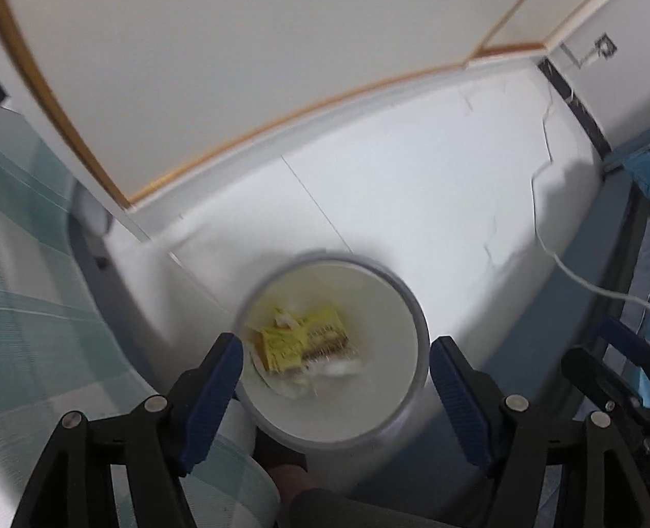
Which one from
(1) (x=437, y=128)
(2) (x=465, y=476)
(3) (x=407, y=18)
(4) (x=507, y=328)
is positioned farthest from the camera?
(1) (x=437, y=128)

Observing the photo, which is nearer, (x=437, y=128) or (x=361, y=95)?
(x=361, y=95)

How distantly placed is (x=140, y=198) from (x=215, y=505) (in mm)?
384

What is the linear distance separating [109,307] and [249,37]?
0.339 metres

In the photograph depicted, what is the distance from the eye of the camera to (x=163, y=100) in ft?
0.843

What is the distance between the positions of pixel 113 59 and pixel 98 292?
0.258m

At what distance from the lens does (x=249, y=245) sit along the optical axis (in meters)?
0.534

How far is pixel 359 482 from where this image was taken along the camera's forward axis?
1.522 ft

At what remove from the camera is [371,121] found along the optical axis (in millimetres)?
638

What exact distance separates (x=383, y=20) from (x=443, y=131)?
0.416 meters

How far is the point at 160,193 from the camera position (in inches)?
15.64

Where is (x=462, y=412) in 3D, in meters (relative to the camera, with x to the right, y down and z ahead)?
(0.040, 0.043, 0.078)

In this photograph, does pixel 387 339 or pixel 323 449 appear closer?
pixel 323 449

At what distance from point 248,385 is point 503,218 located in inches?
26.37

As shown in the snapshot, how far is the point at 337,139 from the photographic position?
61.0 centimetres

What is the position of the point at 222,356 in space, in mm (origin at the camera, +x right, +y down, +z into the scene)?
(-32, 29, 93)

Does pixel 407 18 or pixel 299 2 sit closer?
pixel 299 2

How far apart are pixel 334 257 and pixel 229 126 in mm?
233

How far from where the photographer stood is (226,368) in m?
0.094

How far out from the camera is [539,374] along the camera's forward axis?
37.4cm

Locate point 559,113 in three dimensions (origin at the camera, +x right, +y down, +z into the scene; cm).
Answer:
(91.3, -58.8, 87.3)

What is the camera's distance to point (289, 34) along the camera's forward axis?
273 mm

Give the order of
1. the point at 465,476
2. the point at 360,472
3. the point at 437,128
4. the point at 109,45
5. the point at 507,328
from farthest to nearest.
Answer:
the point at 437,128 > the point at 507,328 > the point at 360,472 > the point at 465,476 > the point at 109,45
